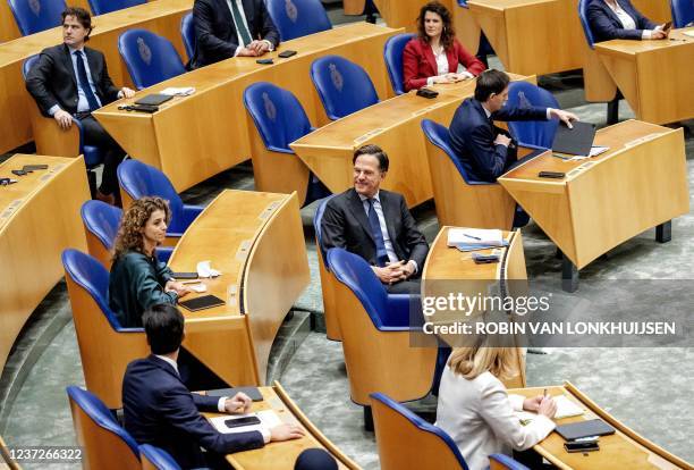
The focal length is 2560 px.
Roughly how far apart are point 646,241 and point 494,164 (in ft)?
4.79

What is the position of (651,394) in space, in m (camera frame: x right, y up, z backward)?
(1.37, -0.72, -11.52)

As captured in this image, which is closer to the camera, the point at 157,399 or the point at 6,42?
the point at 157,399

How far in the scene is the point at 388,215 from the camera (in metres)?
12.5

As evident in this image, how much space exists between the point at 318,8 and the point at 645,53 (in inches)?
132

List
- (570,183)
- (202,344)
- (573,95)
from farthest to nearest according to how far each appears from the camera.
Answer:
(573,95), (570,183), (202,344)

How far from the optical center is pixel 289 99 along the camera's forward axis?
15359 millimetres

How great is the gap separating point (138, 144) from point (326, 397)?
3.47 m

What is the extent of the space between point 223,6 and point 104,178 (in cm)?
228

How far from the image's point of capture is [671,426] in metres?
11.0

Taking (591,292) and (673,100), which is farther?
(673,100)

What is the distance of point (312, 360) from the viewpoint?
41.3 ft

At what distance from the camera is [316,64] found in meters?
15.9

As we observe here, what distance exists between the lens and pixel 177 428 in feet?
28.6

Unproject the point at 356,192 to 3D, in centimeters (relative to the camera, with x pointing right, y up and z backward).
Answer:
(5, 21, -1242)

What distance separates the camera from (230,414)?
9.33 meters

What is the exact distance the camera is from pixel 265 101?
49.3ft

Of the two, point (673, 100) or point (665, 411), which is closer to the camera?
point (665, 411)

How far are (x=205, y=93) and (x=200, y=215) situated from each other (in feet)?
8.92

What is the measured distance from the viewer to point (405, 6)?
20.9 m

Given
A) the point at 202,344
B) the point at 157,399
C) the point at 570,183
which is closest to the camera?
the point at 157,399

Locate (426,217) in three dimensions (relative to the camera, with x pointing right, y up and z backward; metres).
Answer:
(0.50, 0.11, -15.87)

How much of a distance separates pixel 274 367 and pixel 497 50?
23.4ft
